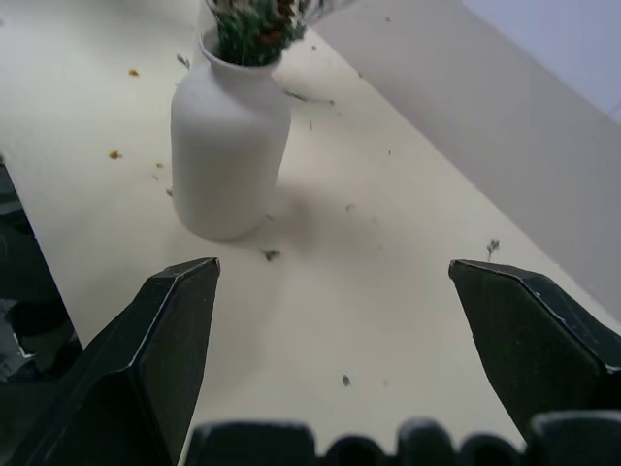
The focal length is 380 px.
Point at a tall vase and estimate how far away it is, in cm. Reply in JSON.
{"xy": [229, 111], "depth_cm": 22.5}
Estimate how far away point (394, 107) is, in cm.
50.9
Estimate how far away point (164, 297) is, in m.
0.071
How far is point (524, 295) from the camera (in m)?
0.073
